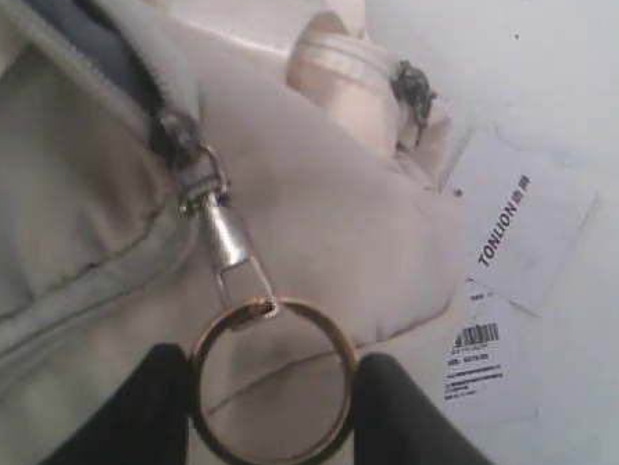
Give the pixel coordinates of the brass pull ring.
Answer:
[274,392]

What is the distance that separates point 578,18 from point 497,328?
6.32 inches

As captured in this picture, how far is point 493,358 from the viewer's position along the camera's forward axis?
32.8 cm

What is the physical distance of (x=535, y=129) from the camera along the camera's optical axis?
0.343 meters

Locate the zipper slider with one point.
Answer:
(176,142)

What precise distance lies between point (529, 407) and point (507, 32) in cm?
18.3

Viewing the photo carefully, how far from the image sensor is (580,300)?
334mm

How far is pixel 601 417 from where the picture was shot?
0.328 meters

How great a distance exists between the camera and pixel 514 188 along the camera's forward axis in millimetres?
339

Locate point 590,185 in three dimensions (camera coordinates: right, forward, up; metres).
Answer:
(0.136, 0.341, 0.023)

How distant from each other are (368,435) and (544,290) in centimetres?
25.3

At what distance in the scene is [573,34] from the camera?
350mm

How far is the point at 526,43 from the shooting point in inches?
13.72

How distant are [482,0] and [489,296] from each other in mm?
148

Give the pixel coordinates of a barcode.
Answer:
(479, 335)

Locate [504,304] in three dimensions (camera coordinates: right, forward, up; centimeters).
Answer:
(9.2, 33.2, -3.4)

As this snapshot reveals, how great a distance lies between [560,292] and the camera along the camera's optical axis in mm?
334
